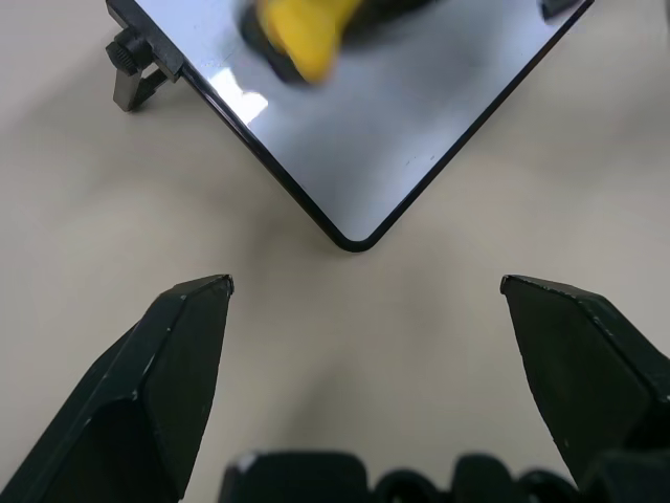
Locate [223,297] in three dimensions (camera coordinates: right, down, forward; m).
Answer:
(-0.026, 0.010, 0.098)

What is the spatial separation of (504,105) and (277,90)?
0.120 metres

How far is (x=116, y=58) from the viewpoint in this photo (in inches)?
5.93

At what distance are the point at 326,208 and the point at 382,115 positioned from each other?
0.048 m

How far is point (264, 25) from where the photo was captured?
15.1 centimetres

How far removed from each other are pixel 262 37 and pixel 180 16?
0.030 m

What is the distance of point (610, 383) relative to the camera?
0.065 meters

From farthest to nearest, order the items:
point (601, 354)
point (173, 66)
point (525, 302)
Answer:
point (173, 66)
point (525, 302)
point (601, 354)

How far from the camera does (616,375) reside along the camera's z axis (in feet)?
0.209

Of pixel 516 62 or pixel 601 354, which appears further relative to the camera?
pixel 516 62

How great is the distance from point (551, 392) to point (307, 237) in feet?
0.384

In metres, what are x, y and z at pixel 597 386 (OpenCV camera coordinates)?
(0.043, 0.022, 0.067)

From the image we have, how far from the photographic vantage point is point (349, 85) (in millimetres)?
169

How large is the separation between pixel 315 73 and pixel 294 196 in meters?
0.046

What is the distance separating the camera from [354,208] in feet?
0.549

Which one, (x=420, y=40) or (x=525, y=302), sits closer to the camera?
(x=525, y=302)

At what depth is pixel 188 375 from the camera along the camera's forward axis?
0.073 metres

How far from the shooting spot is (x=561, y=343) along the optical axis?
7.8 cm

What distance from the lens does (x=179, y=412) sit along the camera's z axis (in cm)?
6.8

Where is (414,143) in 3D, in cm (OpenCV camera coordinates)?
(3.4, -4.8, 17.8)

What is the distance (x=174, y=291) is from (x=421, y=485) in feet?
0.200

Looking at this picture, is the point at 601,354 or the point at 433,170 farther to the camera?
the point at 433,170

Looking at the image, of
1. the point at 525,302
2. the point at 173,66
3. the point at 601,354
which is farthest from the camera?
the point at 173,66
